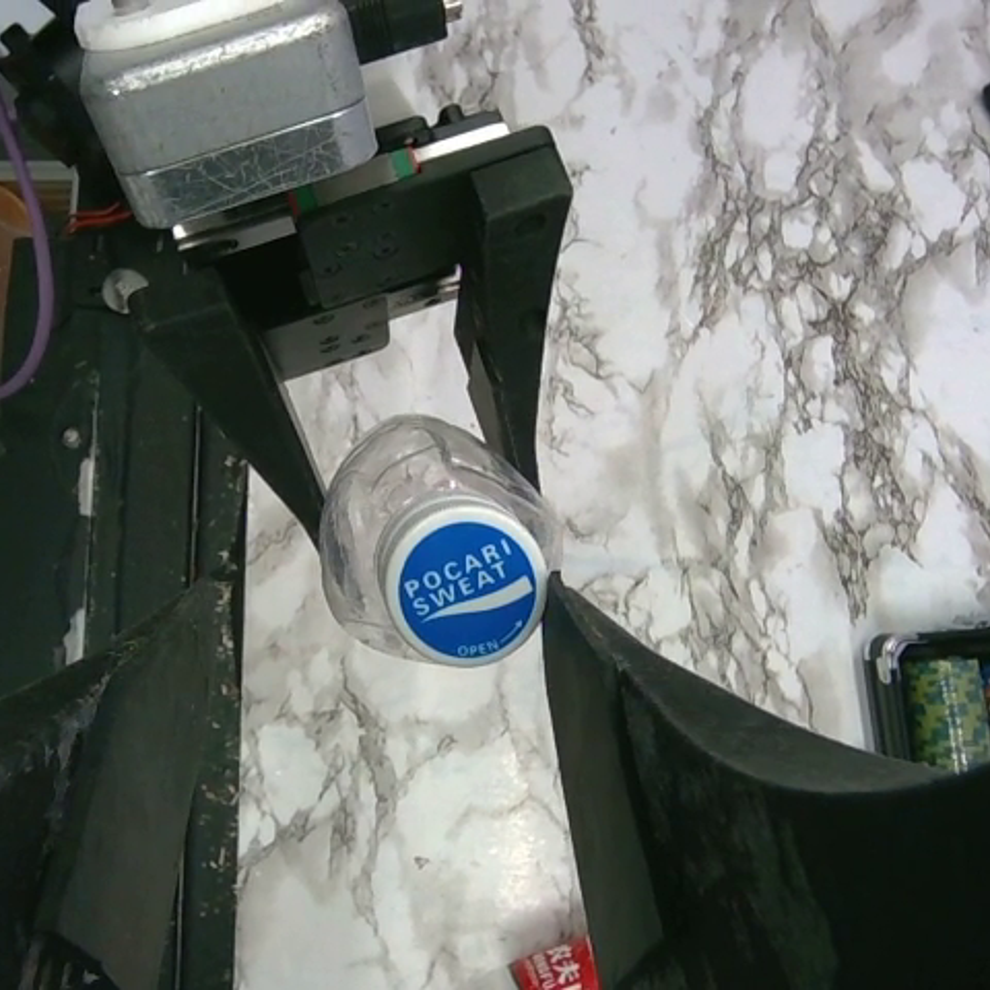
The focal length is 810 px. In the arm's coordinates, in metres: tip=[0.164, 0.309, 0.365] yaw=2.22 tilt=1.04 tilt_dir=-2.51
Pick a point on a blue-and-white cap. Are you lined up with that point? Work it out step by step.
Blue-and-white cap: pixel (460, 568)
Spot straight below the gripper: (390, 630)
Error right in the image ≈ 0.014 m
Error up in the image ≈ 0.006 m
Image right, in the arm's axes = (cos(yaw), sin(yaw)) = (cos(2.22), sin(2.22)) = (-0.605, 0.797)
Image up, in the arm's axes = (-sin(yaw), cos(yaw)) = (-0.797, -0.605)
Move = error right * image right + error up * image up = 0.014 * (-0.605, 0.797) + 0.006 * (-0.797, -0.605) = (-0.013, 0.008) m
Target = tip + move = (0.164, 0.309) + (-0.013, 0.008) = (0.151, 0.317) m
Distance to move = sqrt((-0.013)^2 + 0.008^2) = 0.015 m
Lined up (within 0.02 m)? 0.015 < 0.02, so yes
